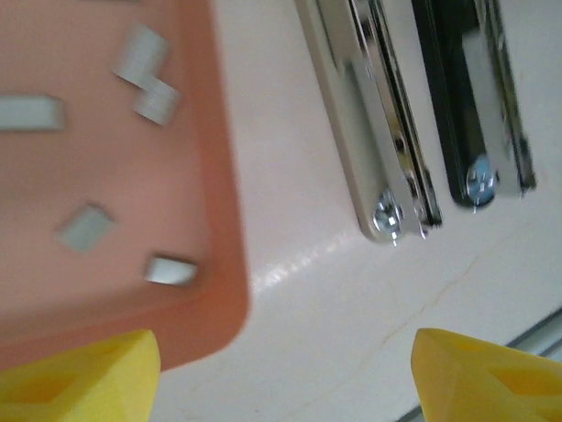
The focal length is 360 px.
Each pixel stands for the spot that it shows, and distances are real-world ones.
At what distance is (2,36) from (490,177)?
0.257m

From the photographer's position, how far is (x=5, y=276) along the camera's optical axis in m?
0.151

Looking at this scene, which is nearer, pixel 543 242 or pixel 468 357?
pixel 468 357

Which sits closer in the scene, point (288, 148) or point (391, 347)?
point (288, 148)

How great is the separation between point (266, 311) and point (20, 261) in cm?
11.9

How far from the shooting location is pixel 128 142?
160mm

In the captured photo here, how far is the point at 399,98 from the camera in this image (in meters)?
0.176

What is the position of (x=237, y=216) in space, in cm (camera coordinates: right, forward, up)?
(-2.0, 16.9, -0.2)

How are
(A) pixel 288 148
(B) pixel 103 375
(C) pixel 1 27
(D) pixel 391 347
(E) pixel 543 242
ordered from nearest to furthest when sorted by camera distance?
(B) pixel 103 375 < (C) pixel 1 27 < (A) pixel 288 148 < (D) pixel 391 347 < (E) pixel 543 242

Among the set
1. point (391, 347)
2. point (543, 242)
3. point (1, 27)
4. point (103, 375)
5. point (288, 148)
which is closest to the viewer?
point (103, 375)

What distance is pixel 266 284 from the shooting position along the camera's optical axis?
0.649ft

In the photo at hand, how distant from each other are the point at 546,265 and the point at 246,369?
0.250 meters

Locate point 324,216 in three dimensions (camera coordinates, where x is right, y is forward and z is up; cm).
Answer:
(2.4, 20.4, -0.3)

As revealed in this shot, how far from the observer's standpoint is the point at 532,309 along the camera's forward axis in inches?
11.32

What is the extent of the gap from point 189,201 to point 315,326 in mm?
106

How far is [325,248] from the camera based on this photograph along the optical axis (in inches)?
8.17

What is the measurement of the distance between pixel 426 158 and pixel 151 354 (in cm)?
19.5

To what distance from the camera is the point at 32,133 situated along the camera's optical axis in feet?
0.480

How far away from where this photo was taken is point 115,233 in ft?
0.539

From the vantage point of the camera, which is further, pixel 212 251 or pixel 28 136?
pixel 212 251

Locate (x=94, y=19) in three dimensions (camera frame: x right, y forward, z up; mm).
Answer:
(-77, 148, 79)

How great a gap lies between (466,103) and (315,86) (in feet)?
0.315

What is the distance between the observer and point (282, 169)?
19.0cm
